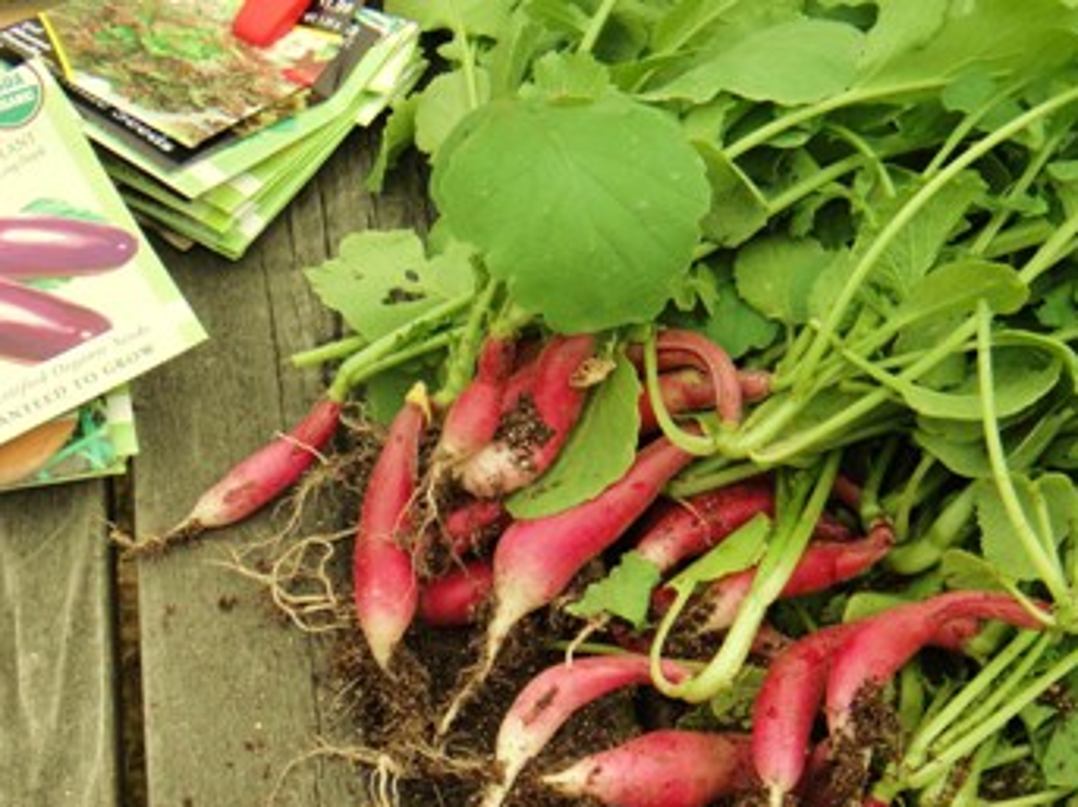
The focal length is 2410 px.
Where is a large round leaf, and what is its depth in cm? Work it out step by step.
Pixel: (576, 205)
Endpoints: (441, 149), (693, 252)
Apparent size = sqrt((693 - 441)^2 + (252 - 149)^2) = 272 px
Actual size: about 6.6 cm
Depth = focal length * actual size / apparent size = 2410 * 6.6 / 272 = 58.5 cm
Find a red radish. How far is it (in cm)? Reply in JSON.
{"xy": [526, 745], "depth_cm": 60.6}
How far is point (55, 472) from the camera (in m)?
0.674
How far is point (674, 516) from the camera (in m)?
0.640
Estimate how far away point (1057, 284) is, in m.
0.647
